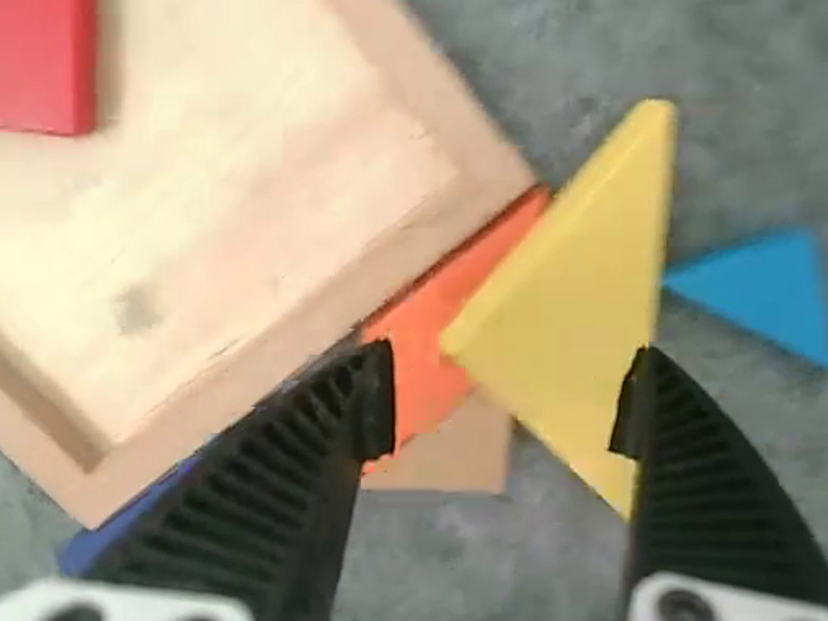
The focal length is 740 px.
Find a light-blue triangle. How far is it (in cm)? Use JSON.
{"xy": [760, 291], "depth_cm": 16.4}
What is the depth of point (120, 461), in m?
0.159
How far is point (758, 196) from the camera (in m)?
0.168
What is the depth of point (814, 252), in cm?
16.5
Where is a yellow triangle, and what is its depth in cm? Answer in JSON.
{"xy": [570, 291], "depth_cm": 15.1}
